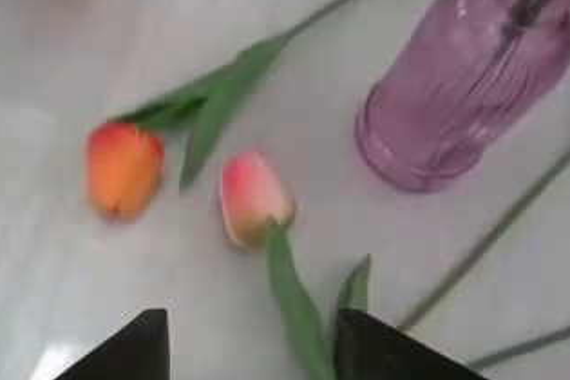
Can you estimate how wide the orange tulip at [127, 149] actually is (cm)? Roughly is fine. 3
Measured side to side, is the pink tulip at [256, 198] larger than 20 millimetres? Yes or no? Yes
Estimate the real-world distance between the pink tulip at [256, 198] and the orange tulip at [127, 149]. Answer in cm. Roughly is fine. 6
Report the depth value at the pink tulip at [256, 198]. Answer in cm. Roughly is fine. 26
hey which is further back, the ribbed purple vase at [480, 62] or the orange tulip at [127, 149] orange tulip
